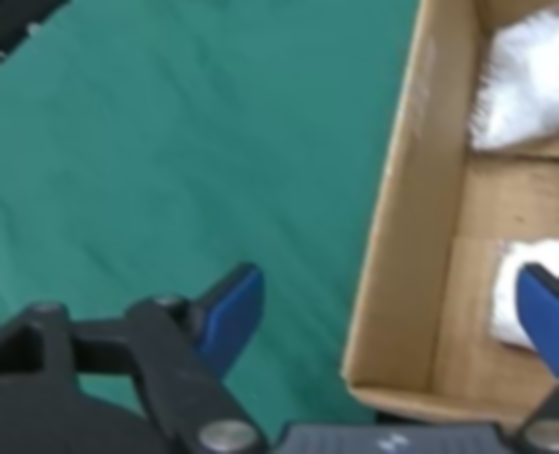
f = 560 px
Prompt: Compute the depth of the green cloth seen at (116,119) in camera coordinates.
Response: Seen from the camera, the green cloth seen at (116,119) lies at a depth of 0.378 metres.

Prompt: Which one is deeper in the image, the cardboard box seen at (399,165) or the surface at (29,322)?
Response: Of the surface at (29,322) and the cardboard box seen at (399,165), the one with the larger depth is the cardboard box seen at (399,165).

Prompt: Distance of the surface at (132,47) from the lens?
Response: From the lens, the surface at (132,47) is about 0.401 metres away.

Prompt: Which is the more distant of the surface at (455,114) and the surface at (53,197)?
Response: Seen from the camera, of the surface at (455,114) and the surface at (53,197) the further one is the surface at (53,197).

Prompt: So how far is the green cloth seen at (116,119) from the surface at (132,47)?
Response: Measured in 3D, the distance from the green cloth seen at (116,119) to the surface at (132,47) is 0.065 metres.

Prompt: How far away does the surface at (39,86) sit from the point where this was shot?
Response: Seen from the camera, the surface at (39,86) lies at a depth of 0.438 metres.

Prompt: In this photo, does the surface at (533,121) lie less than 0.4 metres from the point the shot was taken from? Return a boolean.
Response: True

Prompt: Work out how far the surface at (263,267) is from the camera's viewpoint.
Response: The estimated depth of the surface at (263,267) from the camera is 0.286 metres.

